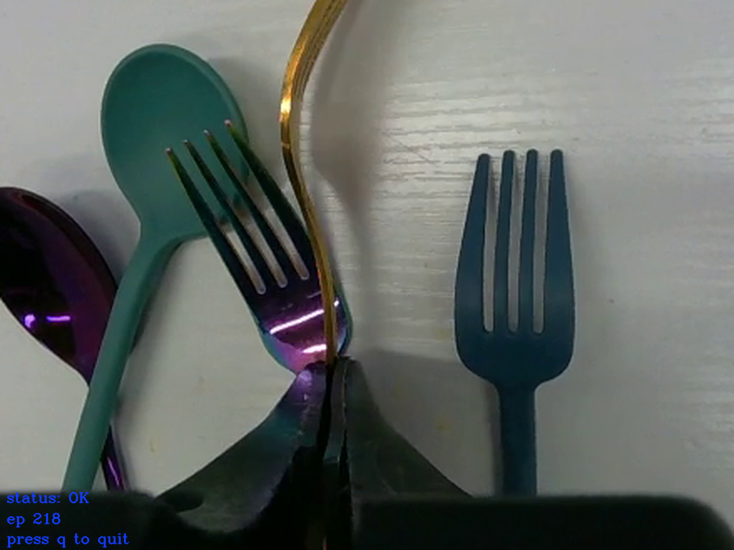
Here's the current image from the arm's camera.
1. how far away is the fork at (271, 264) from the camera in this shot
0.156 m
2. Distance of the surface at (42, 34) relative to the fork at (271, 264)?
0.094 m
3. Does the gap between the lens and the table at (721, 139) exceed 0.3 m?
No
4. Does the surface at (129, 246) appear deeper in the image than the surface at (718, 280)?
Yes
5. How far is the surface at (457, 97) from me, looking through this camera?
0.145 m
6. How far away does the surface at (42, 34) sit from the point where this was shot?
0.179 m
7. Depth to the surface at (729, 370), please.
0.133 m
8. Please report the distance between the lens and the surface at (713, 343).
0.133 m
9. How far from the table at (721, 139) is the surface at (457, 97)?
0.053 m
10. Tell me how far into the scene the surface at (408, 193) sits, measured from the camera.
0.151 m
